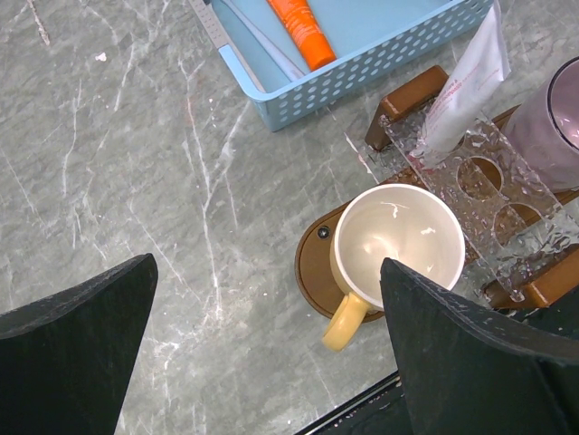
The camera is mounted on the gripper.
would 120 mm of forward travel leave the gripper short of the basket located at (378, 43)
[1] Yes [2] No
[1] Yes

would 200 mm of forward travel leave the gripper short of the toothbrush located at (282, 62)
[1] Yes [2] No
[1] Yes

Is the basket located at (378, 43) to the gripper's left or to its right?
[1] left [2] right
[2] right

